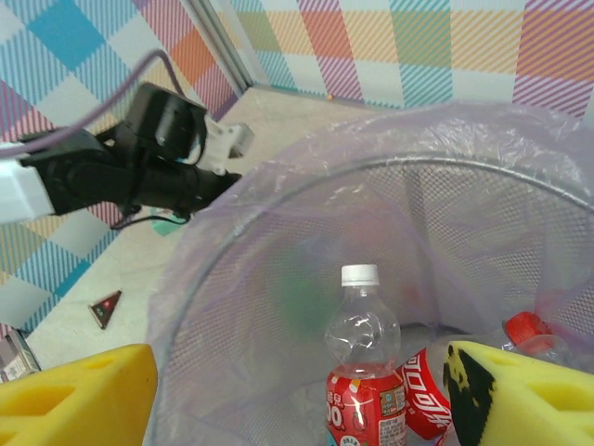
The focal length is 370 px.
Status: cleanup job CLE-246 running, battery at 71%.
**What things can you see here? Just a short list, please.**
Plastic bottles, a lined mesh bin, a black robot arm, yellow gripper fingers, checkered panels

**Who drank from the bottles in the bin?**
I can't tell from the photo.

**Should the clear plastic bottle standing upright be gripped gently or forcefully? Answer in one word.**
Gently

**As seen in the photo, which lies farther from the camera: the point at column 471, row 239 or the point at column 560, row 65?**
point at column 560, row 65

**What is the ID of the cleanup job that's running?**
CLE-246

**Compare the depth of the point at column 40, row 322 and the point at column 382, row 264. Which is farther?**
point at column 40, row 322

**I'd like to know how much farther the point at column 311, row 128 is than the white cap at column 360, row 275 from where the camera is. Measure in millimetres. Roughly is fine. Just the number.**
406

